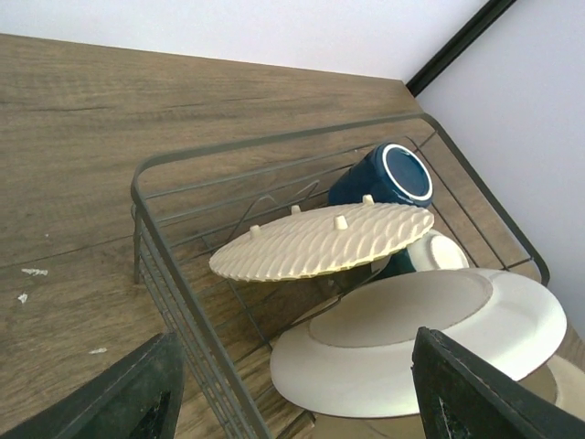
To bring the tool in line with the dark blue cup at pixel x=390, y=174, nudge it right.
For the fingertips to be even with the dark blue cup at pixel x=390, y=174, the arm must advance 27.3 cm.
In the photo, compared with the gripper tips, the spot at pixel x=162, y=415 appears lower.
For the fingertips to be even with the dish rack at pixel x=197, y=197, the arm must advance 25.8 cm.
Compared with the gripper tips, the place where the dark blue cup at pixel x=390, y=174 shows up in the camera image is higher.
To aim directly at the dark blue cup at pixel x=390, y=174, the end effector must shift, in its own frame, down.
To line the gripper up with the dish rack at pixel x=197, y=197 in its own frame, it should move 9.7 cm left and 5.4 cm down.
